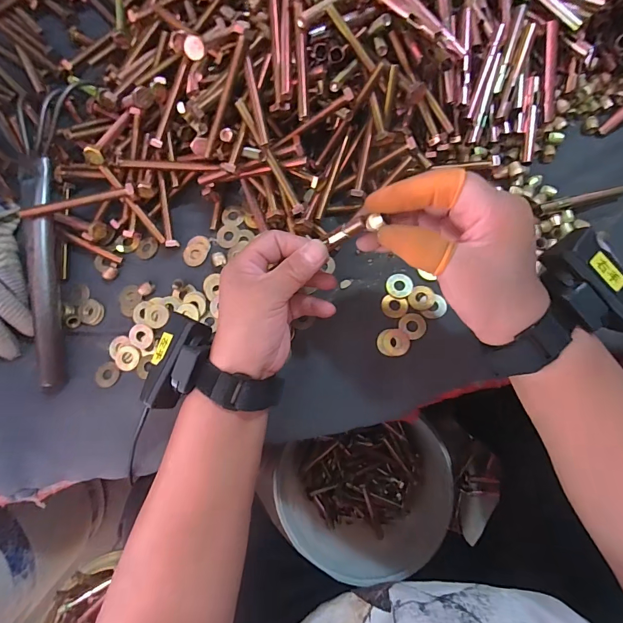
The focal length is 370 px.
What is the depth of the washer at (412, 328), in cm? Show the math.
Opposite edges: (398, 326), (427, 326)
True size ≈ 2.7 cm
Size in the image = 427 - 398 = 29 px
Distance = focal length × true size / size in the image = 370 × 2.7 / 29 = 34.4 cm
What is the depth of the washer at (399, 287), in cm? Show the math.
Opposite edges: (385, 286), (413, 286)
True size ≈ 2.7 cm
Size in the image = 413 - 385 = 28 px
Distance = focal length × true size / size in the image = 370 × 2.7 / 28 = 35.7 cm
